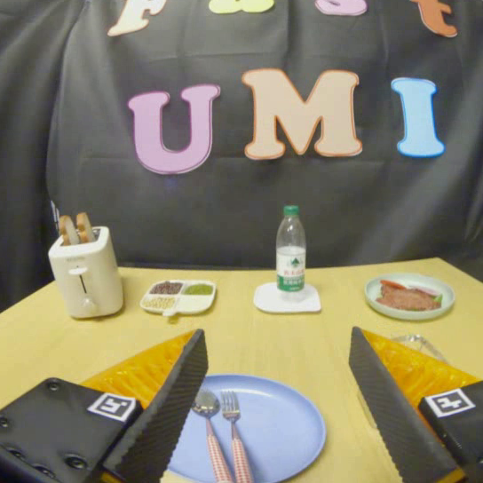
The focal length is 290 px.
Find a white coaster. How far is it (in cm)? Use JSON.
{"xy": [287, 301], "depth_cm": 59.5}
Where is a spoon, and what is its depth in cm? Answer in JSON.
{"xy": [209, 408], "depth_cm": 27.3}
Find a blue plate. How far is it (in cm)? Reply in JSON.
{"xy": [286, 430], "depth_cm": 24.8}
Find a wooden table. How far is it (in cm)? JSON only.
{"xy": [277, 342], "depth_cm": 45.5}
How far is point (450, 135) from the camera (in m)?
0.83
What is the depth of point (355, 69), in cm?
78.2
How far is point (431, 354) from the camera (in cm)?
37.9
